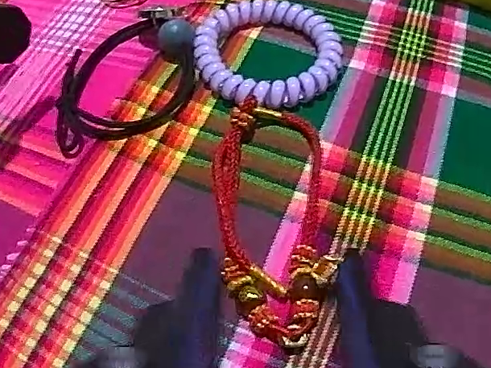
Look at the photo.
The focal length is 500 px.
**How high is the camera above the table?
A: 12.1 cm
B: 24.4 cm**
A

